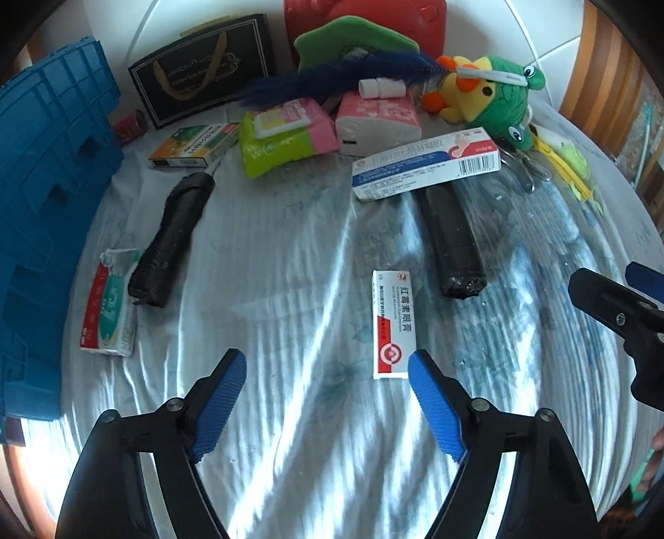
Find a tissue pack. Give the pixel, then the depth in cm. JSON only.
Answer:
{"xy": [109, 309], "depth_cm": 17.5}

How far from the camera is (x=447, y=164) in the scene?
0.176 meters

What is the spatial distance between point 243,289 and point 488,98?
342mm

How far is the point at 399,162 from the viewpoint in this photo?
198 millimetres

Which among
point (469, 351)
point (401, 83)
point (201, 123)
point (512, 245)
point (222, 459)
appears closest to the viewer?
point (222, 459)

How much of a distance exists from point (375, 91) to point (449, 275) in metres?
0.221

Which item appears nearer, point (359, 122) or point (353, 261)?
point (353, 261)

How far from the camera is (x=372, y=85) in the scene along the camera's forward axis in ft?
0.721

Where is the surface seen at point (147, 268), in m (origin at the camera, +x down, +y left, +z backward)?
(-0.012, 0.153, -0.179)

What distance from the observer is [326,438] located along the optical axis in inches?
5.64

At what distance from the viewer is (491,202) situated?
0.218 meters

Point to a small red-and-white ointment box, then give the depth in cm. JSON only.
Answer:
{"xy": [392, 322], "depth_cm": 15.9}

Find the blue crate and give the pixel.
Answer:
[46, 207]

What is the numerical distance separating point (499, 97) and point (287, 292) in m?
0.320

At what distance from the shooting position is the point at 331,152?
0.866 ft

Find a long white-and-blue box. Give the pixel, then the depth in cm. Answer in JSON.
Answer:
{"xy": [425, 164], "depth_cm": 18.3}

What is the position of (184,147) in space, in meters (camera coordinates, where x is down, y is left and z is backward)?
(-0.192, 0.203, -0.285)

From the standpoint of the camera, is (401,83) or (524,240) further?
(401,83)

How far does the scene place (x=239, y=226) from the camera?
0.225 metres

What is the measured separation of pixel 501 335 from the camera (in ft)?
0.534

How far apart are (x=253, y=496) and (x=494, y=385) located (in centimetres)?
18.5
